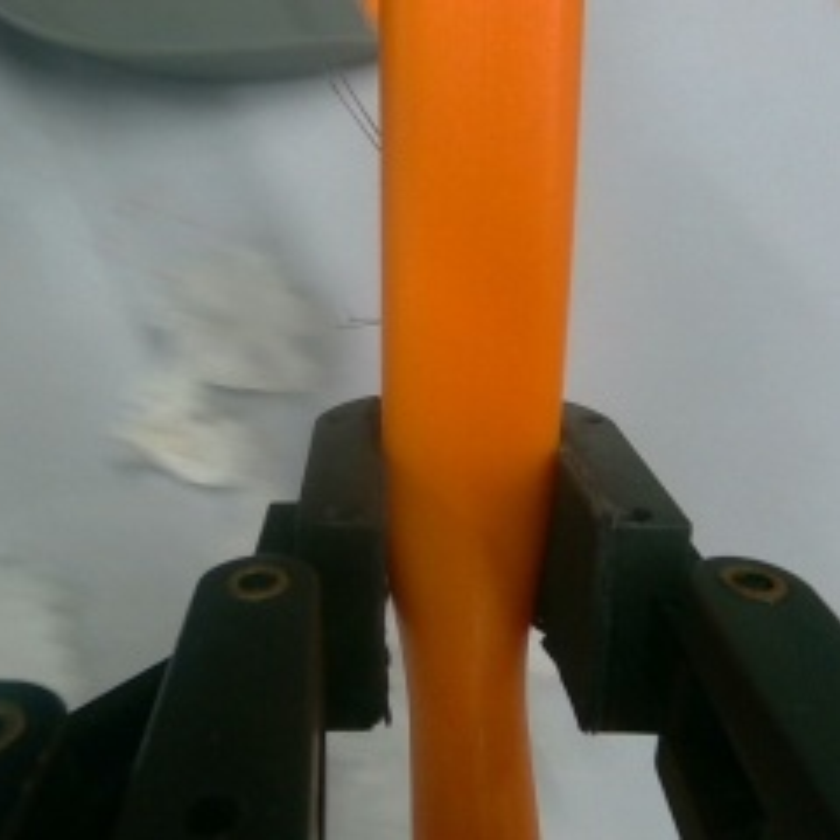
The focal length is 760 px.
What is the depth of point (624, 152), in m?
0.27
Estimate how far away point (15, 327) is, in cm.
24.7
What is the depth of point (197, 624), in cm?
6.5
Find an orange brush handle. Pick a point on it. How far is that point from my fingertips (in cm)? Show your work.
Where the fingertips would meet: pixel (450, 463), depth ≈ 11.2 cm
Orange brush handle: pixel (481, 57), depth ≈ 7.7 cm
Forward = object depth - fingertip depth = 7.7 - 11.2 = -3.5 cm
Right of the fingertips ≈ 0.0 cm
Down from the fingertips ≈ -4.3 cm
Total distance = sqrt(forward^2 + right^2 + down^2) = sqrt((-3.5)^2 + 0.0^2 + (-4.3)^2) = 5.5 cm
